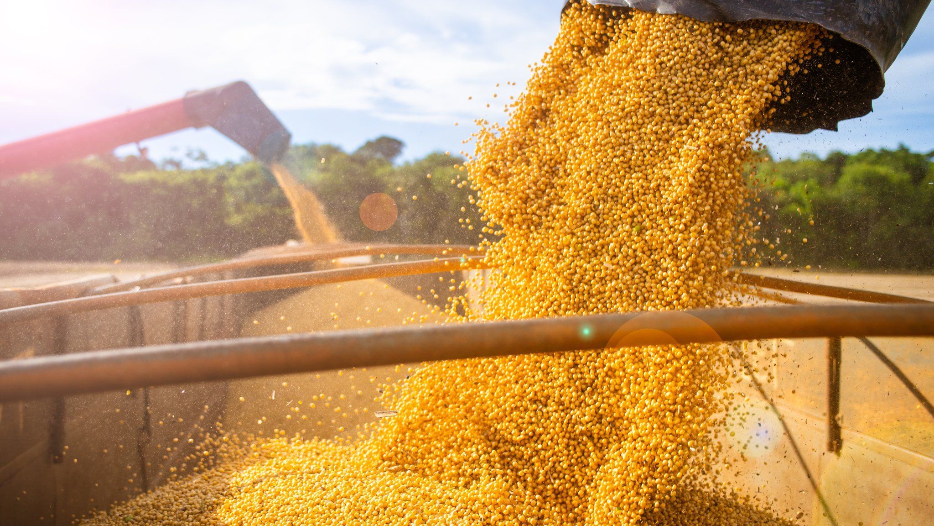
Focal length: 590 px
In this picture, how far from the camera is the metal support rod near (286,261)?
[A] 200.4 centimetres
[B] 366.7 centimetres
[A]

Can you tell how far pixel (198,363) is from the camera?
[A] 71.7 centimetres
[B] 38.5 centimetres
[A]

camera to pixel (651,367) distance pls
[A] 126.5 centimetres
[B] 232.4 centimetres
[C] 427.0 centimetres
[A]

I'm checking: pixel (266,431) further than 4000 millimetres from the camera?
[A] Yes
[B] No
[B]

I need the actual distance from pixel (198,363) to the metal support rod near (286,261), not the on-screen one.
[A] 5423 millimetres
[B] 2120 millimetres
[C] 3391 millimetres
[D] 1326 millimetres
[D]

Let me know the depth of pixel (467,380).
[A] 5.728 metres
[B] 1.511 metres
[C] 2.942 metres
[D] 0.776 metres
[B]

